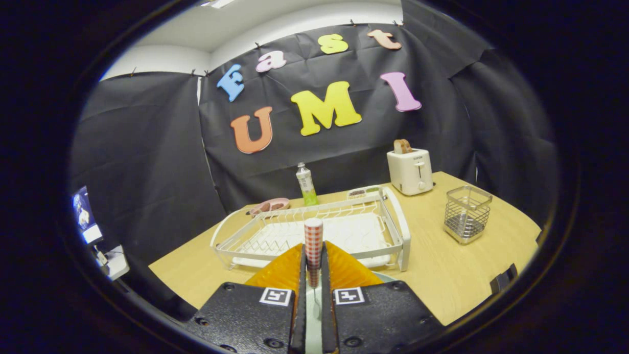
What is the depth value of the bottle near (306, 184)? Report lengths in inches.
Approx. 26.3 inches.
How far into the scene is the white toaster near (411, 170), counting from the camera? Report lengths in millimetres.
Approx. 505 millimetres.
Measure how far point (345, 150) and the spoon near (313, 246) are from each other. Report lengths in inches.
Approx. 29.4 inches.
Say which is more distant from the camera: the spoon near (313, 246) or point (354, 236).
Point (354, 236).
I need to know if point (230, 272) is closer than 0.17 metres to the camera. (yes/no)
No.
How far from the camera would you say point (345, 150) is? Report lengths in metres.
Approx. 0.813 metres.
